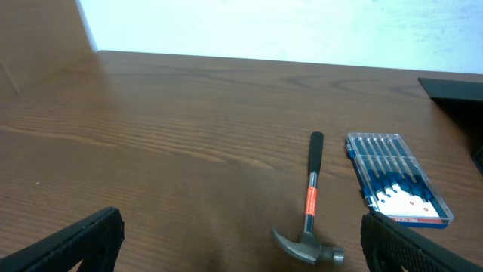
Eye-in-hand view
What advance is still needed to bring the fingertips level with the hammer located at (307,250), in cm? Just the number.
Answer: 7.6
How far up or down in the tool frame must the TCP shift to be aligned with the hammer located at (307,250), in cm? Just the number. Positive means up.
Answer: -10.9
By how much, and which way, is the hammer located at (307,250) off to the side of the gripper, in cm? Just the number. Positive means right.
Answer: +5.7
